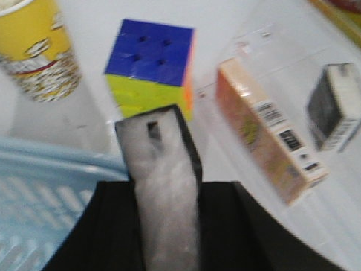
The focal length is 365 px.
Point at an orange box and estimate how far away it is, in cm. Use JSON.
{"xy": [268, 130], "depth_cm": 35.8}
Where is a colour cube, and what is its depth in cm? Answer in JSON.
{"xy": [150, 67], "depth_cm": 39.8}
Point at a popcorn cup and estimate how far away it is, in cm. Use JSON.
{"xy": [19, 30], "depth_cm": 35.7}
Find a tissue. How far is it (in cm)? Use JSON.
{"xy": [160, 194], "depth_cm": 10.4}
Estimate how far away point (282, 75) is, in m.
0.49
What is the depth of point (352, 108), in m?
0.30
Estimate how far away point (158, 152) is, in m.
0.11
